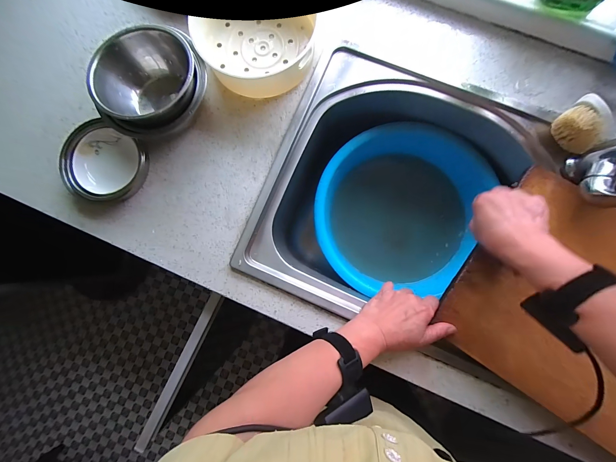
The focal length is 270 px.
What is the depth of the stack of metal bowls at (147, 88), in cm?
41.6
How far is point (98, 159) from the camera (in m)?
0.417
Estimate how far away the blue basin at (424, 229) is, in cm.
53.6
